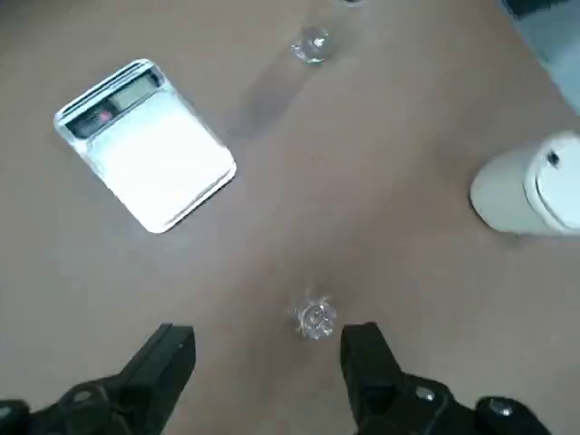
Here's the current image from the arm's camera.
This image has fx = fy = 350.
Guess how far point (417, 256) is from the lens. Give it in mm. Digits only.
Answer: 588
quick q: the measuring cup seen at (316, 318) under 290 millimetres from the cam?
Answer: nope
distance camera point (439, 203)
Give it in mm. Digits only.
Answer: 603
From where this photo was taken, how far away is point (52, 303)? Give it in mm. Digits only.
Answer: 455
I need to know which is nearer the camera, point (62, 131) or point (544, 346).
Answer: point (62, 131)
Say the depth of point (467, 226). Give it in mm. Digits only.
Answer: 614
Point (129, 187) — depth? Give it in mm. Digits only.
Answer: 461
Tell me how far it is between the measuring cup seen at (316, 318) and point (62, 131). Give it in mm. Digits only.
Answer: 441
